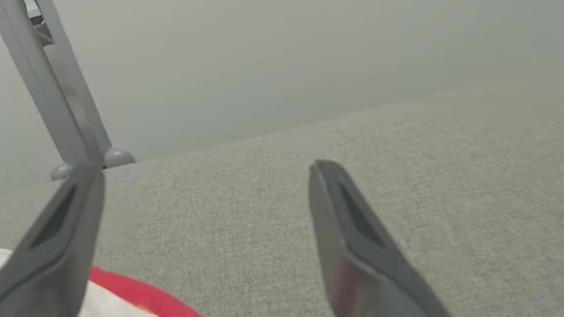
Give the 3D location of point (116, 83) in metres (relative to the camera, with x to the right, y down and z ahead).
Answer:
(-0.216, -0.098, 0.633)

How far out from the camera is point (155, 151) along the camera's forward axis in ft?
2.255

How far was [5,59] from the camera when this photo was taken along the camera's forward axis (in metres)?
0.593

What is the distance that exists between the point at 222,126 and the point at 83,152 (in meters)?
0.199

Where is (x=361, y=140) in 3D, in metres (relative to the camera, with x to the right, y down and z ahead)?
(0.050, -0.012, 0.348)

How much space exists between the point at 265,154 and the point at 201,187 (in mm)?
52

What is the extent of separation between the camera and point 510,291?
0.222 meters

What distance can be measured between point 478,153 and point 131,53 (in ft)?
1.459

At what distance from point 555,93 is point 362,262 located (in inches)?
12.82

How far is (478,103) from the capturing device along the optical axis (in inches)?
14.39

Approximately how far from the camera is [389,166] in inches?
12.39

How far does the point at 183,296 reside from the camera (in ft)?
0.798

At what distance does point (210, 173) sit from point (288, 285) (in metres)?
0.126

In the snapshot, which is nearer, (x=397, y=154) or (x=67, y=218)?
(x=67, y=218)

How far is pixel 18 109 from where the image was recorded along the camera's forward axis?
0.628 meters

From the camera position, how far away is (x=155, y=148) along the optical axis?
26.90 inches

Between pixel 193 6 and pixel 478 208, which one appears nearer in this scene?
pixel 478 208

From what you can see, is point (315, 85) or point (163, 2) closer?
point (163, 2)

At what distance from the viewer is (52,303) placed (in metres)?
0.077

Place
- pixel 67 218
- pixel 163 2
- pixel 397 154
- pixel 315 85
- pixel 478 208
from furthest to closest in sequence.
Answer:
pixel 315 85
pixel 163 2
pixel 397 154
pixel 478 208
pixel 67 218

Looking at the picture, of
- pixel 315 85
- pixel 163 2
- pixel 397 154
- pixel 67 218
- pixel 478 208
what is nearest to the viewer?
pixel 67 218

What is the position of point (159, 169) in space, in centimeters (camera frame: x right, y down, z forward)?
(-8.9, 0.8, 36.2)

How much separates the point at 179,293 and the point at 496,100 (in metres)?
0.251
